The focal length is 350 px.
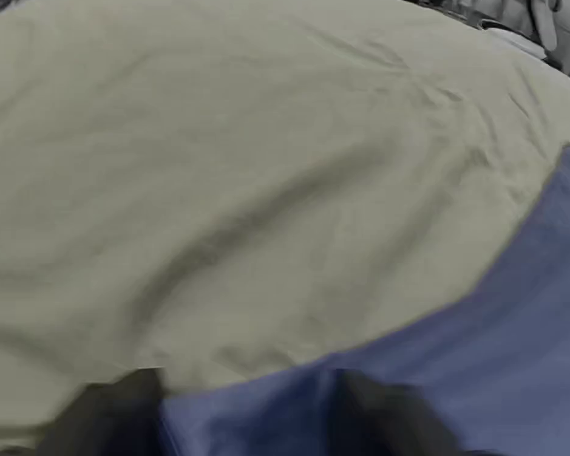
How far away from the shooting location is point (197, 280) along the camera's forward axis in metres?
0.131

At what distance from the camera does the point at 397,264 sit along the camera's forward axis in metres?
0.152

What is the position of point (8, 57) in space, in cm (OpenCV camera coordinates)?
(-28.6, -18.3, 25.4)

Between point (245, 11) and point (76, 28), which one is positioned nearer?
point (76, 28)

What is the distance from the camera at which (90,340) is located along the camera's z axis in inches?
4.17

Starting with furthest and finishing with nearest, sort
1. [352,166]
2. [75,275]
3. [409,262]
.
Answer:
[352,166], [409,262], [75,275]

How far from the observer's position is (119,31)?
1.006ft

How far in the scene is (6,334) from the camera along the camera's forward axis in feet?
0.319

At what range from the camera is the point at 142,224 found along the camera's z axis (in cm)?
14.3

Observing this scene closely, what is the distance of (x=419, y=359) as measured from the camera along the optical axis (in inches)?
5.66

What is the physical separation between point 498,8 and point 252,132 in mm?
5544

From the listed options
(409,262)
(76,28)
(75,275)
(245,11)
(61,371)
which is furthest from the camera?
(245,11)

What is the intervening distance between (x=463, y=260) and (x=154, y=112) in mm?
200

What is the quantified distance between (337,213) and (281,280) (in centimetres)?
4.8

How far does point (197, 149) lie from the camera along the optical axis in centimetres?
18.3

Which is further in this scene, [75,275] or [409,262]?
[409,262]

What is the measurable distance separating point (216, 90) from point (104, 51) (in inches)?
5.42

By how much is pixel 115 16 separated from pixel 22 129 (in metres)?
0.275

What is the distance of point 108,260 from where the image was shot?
12.8 centimetres

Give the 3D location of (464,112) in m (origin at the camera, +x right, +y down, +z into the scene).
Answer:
(0.169, -0.106, 0.285)

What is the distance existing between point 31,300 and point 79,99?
0.532ft

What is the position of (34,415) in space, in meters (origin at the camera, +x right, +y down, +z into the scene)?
(-0.082, 0.064, 0.084)

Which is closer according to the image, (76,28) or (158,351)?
(158,351)
